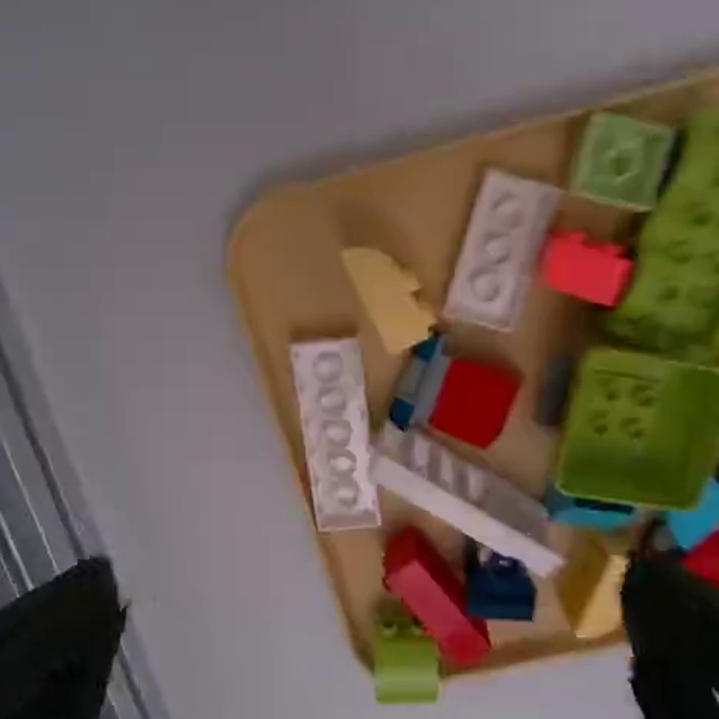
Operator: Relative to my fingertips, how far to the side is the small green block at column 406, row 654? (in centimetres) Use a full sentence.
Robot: With respect to the gripper tips, the lateral displacement of the small green block at column 406, row 654 is 1.8 centimetres right.
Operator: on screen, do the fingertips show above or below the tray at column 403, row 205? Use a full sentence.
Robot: The fingertips appear below the tray at column 403, row 205 in the 2D image.
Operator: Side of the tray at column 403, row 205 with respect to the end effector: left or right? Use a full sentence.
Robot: To center on the tray at column 403, row 205, the arm must translate right.
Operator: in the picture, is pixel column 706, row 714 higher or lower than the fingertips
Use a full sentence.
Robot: In the picture, pixel column 706, row 714 appears lower than the fingertips.
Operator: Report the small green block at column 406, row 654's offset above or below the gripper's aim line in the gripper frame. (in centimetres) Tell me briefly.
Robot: Shift 19.2 centimetres down.
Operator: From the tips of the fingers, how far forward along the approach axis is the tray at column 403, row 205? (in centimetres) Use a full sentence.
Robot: The forward offset of the tray at column 403, row 205 from the gripper's fingertips along the gripper's pointing direction is 20.9 centimetres.
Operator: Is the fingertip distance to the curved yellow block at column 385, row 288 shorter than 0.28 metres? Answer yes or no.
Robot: Yes.
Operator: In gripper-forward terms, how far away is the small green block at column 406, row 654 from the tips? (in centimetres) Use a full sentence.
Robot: To be level with the small green block at column 406, row 654, the gripper must still advance 13.9 centimetres.
